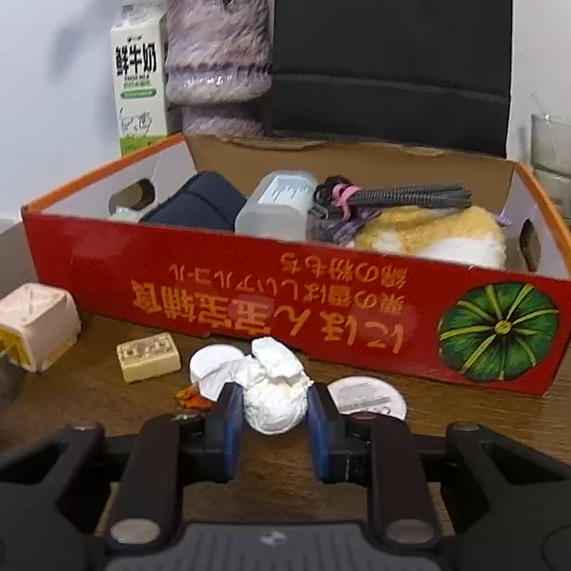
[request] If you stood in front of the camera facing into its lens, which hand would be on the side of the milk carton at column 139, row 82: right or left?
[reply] right
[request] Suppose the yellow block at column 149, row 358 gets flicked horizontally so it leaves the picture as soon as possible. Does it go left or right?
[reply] left
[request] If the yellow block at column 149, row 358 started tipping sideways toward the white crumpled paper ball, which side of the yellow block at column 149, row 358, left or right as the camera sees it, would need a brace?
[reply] right
